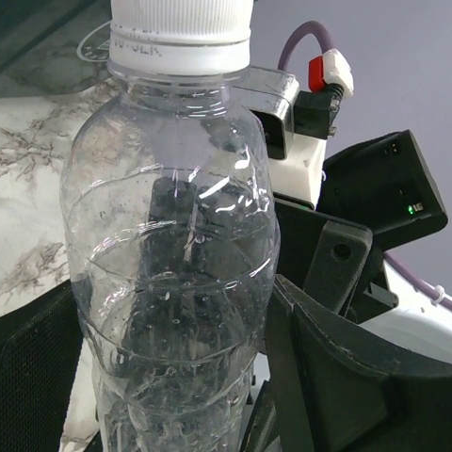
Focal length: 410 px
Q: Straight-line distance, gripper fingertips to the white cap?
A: 87 mm
